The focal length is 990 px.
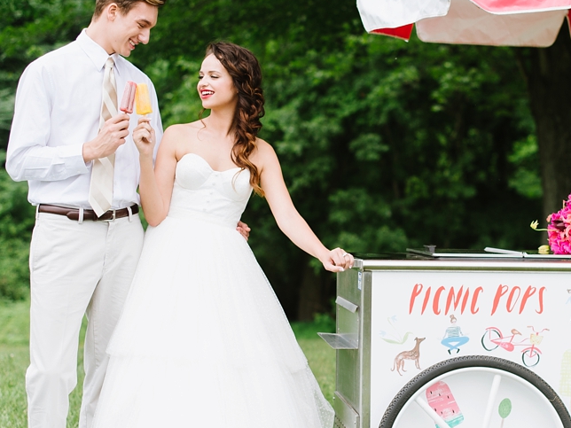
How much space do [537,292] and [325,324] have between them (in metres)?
10.1

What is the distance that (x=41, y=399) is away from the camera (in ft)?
13.2

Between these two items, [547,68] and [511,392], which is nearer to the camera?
[511,392]

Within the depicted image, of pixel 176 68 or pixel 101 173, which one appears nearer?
pixel 101 173

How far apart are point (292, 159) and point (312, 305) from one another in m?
3.10

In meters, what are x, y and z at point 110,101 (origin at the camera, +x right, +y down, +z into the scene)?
(-0.70, -0.45, 4.03)

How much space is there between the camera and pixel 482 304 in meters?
3.90

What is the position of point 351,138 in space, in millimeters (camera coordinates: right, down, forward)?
(1119, -1272, 16621)

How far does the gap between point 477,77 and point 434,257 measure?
11613mm

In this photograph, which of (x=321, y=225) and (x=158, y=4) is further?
(x=321, y=225)

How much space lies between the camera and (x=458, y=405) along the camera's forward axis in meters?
3.88

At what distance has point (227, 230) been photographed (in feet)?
13.8

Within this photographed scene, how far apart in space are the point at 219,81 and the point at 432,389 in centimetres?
156

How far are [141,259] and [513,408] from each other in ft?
5.36

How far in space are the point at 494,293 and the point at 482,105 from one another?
13.2 m

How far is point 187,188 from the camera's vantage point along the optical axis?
13.7 feet

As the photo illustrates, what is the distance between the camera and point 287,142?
1524 cm

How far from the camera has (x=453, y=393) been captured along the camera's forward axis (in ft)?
12.7

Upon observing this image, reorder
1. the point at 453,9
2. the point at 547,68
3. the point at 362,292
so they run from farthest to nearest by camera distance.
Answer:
1. the point at 547,68
2. the point at 453,9
3. the point at 362,292

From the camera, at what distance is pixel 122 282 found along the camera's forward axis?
4.19 m

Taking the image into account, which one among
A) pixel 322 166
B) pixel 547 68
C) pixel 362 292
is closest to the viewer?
pixel 362 292

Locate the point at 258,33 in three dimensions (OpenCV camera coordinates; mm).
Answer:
(-323, -2197, 12047)

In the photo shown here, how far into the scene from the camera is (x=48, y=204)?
4.01 metres
